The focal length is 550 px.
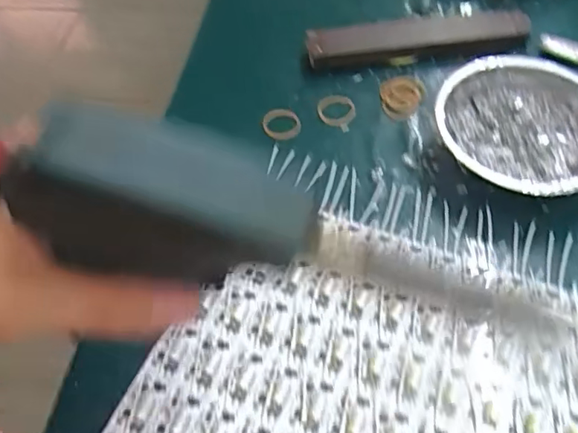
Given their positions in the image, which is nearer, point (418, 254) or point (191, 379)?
point (191, 379)

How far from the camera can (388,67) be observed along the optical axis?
0.48 metres

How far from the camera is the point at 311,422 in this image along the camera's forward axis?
31.5 centimetres

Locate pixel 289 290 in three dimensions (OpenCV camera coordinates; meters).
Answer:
(0.002, 0.046, 0.358)

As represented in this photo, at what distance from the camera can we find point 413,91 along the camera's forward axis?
44.7 centimetres

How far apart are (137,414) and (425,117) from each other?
294mm

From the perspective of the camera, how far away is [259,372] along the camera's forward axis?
33.6 cm

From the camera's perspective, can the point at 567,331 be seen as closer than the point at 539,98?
Yes

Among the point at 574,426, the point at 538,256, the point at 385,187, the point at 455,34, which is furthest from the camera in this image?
the point at 455,34

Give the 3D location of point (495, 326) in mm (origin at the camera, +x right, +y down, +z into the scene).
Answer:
(123, 65, 323)

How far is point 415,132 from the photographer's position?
16.94 inches

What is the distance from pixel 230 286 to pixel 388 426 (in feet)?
0.42

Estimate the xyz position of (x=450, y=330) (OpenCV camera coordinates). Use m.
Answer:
(0.098, 0.068, 0.329)

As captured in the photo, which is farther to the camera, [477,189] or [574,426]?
[477,189]

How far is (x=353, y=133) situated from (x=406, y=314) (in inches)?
6.49

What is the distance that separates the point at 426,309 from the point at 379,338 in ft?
0.11

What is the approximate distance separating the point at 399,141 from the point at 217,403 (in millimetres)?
233

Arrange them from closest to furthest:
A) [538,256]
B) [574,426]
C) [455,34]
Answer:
[574,426] < [538,256] < [455,34]

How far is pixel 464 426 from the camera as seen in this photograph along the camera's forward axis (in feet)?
1.00

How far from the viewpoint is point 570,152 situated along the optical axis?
0.39 metres

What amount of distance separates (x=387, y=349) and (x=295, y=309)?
0.06m

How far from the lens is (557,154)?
0.39 m

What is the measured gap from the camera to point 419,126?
1.419 ft
